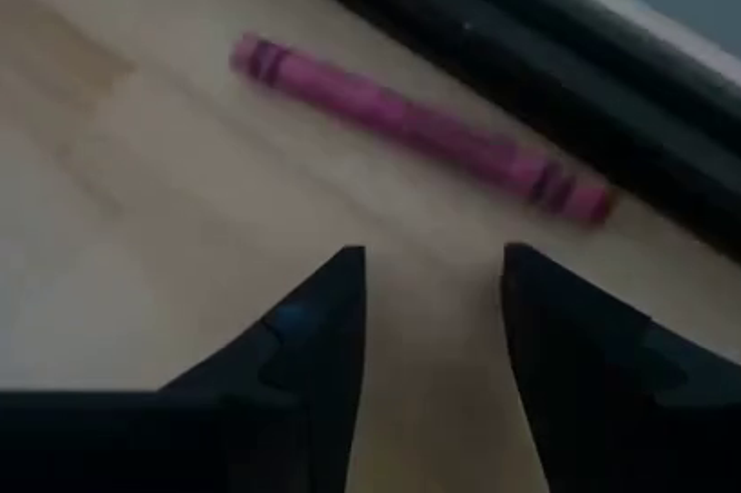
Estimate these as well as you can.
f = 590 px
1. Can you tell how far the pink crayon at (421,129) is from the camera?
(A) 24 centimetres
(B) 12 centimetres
(B)
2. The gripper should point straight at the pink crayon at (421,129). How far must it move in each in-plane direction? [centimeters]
left by 0 centimetres / up by 2 centimetres
